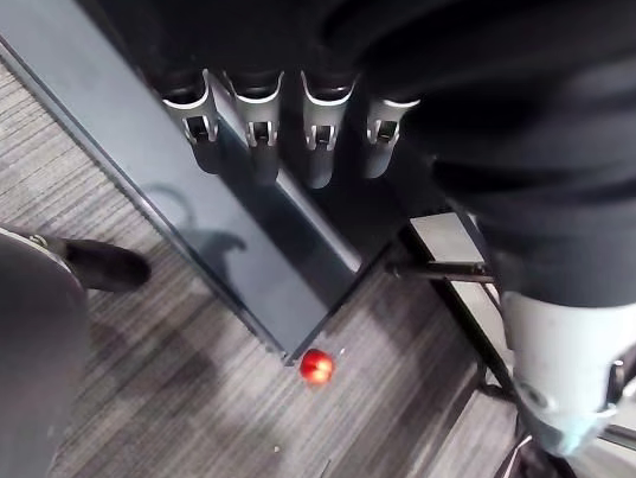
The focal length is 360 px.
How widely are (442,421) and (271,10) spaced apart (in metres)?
0.926

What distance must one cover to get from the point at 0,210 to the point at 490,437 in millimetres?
1085

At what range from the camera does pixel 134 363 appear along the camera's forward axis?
1.749 feet

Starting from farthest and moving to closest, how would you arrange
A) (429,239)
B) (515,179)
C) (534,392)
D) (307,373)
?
(429,239) → (307,373) → (534,392) → (515,179)

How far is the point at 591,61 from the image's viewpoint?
47 millimetres

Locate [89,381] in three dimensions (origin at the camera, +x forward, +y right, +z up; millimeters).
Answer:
(503, -334, -208)

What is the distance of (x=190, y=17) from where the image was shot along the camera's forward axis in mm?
70

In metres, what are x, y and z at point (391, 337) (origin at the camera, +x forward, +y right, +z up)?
(0.770, 0.159, -0.212)

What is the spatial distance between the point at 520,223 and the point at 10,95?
0.657 m

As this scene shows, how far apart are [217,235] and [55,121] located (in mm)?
297

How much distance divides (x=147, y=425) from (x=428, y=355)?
0.587 m

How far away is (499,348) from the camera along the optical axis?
2.780 ft

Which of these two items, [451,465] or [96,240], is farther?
[451,465]

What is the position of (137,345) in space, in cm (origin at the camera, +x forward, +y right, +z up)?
(53.8, -27.8, -16.5)

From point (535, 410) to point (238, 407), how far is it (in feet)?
1.920

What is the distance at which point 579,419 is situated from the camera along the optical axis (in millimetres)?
101

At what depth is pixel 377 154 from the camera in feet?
0.499

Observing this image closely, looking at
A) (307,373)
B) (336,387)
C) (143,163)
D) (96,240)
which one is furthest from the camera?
(336,387)

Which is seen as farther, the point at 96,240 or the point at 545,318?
the point at 96,240

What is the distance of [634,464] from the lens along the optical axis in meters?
0.762

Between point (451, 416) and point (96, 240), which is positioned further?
point (451, 416)

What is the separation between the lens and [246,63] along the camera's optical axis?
0.082 metres

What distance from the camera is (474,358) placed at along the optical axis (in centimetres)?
88.0
